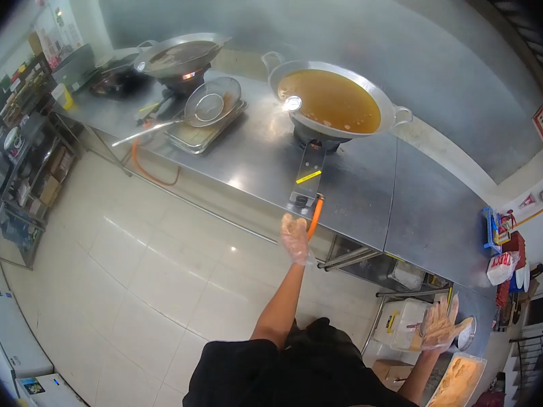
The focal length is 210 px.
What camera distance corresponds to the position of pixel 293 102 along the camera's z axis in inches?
22.29

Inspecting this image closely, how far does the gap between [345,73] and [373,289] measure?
1546 mm

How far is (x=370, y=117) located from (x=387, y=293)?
1389mm

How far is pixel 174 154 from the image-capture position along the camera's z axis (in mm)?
904

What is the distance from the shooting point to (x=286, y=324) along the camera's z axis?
1.432 ft

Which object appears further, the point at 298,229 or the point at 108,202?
the point at 108,202

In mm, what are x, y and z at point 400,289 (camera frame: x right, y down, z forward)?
(1017, 676, 1307)

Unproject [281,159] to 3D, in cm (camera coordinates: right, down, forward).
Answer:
(4.3, -19.5, 89.9)

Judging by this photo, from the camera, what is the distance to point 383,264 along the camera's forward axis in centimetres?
140.2

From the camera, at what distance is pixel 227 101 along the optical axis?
2.990 ft

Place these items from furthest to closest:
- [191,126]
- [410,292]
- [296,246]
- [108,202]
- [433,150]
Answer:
1. [108,202]
2. [410,292]
3. [433,150]
4. [191,126]
5. [296,246]

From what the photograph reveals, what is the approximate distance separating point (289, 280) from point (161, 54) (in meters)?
1.28

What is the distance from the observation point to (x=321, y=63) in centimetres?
81.6

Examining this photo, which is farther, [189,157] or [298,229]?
[189,157]

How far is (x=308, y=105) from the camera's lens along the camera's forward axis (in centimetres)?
70.3

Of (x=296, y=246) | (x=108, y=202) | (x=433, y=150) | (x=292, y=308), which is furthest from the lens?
(x=108, y=202)

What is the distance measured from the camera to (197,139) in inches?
33.72

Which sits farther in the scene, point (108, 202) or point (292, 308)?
point (108, 202)

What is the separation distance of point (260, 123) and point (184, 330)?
59.12 inches

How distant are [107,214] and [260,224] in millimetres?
1882

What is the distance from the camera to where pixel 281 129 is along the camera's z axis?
0.94 m

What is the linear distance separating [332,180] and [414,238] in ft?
1.57

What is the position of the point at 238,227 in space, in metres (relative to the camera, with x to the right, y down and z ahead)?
(-0.232, 0.167, 1.456)
